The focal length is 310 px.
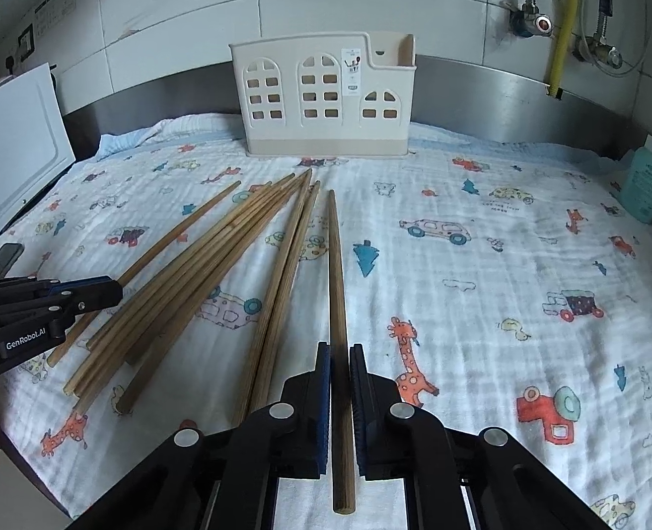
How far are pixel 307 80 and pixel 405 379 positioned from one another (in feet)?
0.926

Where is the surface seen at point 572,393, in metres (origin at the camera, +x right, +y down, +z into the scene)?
(0.137, 0.070, 0.117)

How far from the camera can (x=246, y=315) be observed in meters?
0.174

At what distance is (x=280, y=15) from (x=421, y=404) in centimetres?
49.5

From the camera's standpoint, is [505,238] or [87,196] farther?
[87,196]

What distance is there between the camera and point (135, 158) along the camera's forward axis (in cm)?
40.1

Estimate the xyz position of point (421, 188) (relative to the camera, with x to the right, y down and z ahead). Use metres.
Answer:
(0.089, -0.073, 0.273)

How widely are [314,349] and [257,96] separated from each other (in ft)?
0.903

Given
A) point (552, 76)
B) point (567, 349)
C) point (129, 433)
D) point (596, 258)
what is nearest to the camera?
point (129, 433)

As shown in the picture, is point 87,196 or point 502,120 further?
point 502,120

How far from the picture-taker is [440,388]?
0.443ft

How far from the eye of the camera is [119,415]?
124 mm

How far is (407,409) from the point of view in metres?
0.070

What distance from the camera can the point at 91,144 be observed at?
487 millimetres

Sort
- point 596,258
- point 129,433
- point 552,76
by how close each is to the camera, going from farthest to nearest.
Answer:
point 552,76, point 596,258, point 129,433

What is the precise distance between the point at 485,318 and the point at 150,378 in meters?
0.198

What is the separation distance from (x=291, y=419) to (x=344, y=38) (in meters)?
0.303

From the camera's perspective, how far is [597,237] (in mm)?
213

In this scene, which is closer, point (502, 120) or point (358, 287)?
point (358, 287)

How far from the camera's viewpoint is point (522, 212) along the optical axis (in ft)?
0.789

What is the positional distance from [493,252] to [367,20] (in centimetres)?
36.8

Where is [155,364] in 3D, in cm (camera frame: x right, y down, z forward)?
(-9.7, 5.6, 14.8)

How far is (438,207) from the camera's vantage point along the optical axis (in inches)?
9.76
